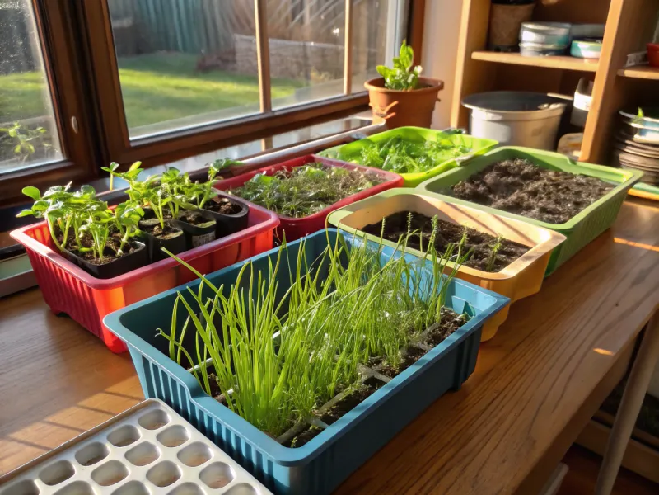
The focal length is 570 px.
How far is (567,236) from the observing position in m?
1.01

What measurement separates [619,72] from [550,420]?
3.38 feet

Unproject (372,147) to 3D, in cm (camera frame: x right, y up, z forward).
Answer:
(11, 25, 143)

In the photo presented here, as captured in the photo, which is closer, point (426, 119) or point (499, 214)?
point (499, 214)

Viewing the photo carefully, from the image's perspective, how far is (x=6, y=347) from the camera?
81 centimetres

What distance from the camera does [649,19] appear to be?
4.75 feet

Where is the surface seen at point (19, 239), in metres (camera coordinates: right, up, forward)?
(-0.47, 0.01, 0.86)

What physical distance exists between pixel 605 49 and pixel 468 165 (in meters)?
0.44

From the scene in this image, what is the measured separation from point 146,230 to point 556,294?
2.27ft

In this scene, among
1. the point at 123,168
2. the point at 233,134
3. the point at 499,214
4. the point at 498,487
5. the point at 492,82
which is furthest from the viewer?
the point at 492,82

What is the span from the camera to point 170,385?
2.08ft

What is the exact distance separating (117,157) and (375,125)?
72 centimetres

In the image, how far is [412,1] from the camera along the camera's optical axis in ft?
6.23

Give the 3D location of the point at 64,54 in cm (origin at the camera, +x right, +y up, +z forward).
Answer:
(-52, 38, 112)

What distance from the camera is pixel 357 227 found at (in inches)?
40.9

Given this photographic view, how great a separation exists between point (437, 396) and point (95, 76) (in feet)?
3.07

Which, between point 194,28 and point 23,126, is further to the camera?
point 194,28

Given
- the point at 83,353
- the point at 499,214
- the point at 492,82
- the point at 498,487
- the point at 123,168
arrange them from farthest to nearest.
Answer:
the point at 492,82
the point at 123,168
the point at 499,214
the point at 83,353
the point at 498,487

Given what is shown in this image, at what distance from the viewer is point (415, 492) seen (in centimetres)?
60

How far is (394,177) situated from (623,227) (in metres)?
0.51

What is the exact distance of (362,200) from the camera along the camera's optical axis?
3.52 ft

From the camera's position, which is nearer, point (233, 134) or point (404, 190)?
point (404, 190)

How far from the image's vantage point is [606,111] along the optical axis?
1.43m
